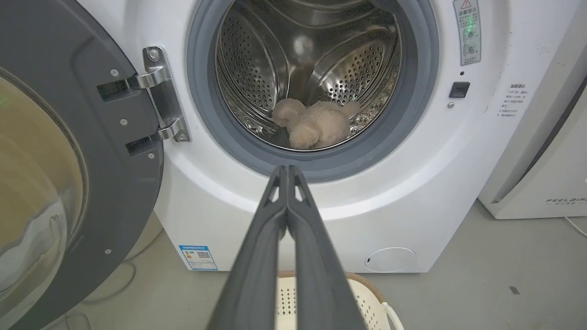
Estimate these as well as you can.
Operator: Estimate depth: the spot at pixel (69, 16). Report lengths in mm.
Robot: 202mm.
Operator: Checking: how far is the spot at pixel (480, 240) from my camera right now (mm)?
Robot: 643mm.
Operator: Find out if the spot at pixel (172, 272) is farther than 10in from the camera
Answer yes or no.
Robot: Yes.
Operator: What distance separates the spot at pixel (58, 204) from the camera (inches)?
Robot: 7.6in.
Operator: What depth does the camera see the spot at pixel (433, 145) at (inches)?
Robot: 14.0in.
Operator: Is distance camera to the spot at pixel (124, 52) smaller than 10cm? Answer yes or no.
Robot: No.
